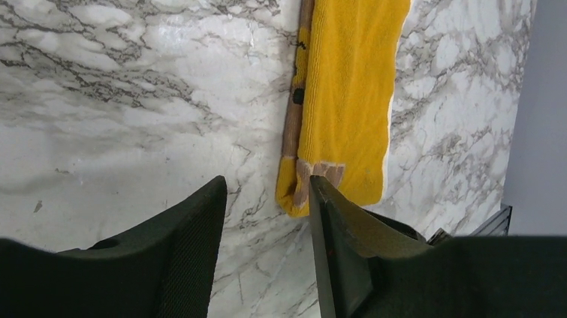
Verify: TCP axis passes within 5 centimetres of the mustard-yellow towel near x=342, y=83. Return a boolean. False
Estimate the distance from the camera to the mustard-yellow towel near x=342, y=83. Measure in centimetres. 27.4
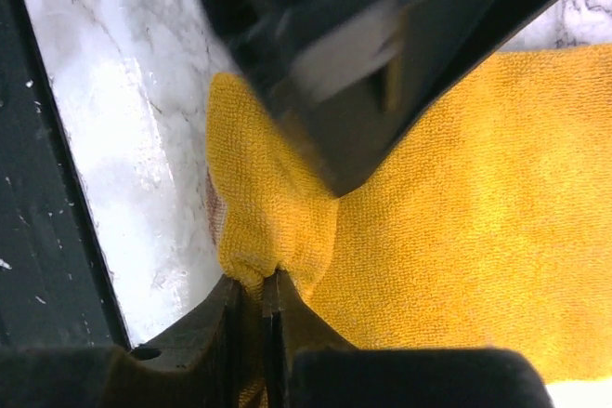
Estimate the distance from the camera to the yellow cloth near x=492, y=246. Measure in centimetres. 15.1
